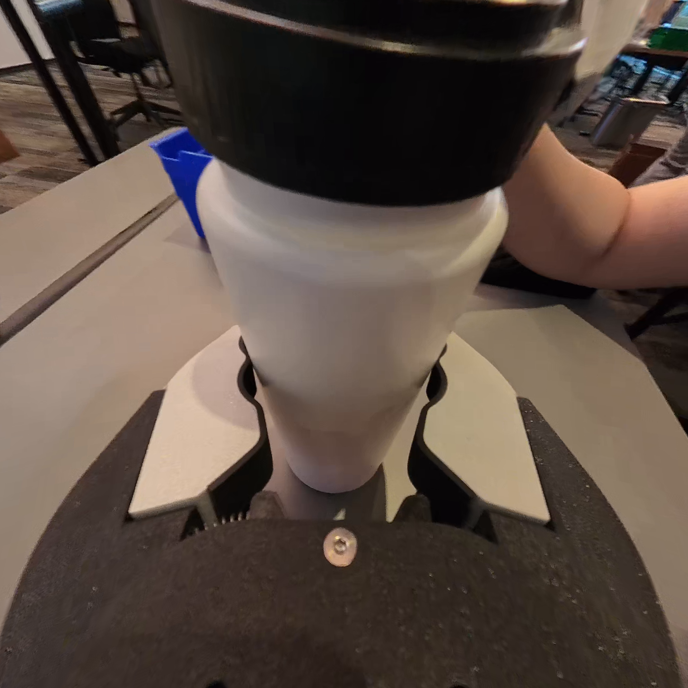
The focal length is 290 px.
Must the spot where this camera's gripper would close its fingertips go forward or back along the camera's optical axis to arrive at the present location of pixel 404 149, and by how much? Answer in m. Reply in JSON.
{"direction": "back", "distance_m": 0.106}

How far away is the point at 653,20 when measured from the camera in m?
3.59

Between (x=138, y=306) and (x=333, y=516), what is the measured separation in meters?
0.27

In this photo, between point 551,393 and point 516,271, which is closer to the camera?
point 551,393

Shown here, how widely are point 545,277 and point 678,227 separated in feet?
0.31

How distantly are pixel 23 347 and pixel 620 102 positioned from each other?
15.082 feet

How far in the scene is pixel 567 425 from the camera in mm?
237

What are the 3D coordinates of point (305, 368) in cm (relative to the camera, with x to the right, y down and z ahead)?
(-1.0, 0.6, 7.5)

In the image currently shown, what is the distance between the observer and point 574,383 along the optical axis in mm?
264

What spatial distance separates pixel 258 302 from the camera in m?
0.06

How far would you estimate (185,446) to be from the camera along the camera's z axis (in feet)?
0.23

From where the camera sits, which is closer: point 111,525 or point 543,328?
point 111,525

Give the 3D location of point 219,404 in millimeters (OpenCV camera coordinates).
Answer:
(-36, 17, 83)

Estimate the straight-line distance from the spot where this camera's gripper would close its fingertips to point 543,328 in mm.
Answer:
268

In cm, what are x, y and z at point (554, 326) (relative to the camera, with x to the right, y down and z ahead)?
(22.6, -1.9, 31.0)

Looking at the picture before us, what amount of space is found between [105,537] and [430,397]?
0.09m

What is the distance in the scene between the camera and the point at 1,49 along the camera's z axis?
326.8 centimetres

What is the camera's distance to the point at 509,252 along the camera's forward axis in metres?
0.30

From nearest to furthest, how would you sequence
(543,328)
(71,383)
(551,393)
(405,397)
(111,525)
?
(111,525) < (405,397) < (71,383) < (551,393) < (543,328)

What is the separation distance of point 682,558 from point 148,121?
378.1cm

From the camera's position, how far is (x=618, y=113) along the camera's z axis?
288.0cm

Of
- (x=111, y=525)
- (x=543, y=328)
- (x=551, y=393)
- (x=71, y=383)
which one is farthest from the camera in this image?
(x=543, y=328)

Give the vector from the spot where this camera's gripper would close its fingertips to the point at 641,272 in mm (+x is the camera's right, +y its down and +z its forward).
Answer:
(268, -56, 114)

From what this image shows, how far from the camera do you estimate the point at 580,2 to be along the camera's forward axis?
1.85 inches

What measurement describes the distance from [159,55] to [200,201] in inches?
127.61

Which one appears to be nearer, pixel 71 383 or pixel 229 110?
pixel 229 110

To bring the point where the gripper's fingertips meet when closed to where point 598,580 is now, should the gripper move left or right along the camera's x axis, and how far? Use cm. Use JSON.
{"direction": "right", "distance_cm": 4.5}
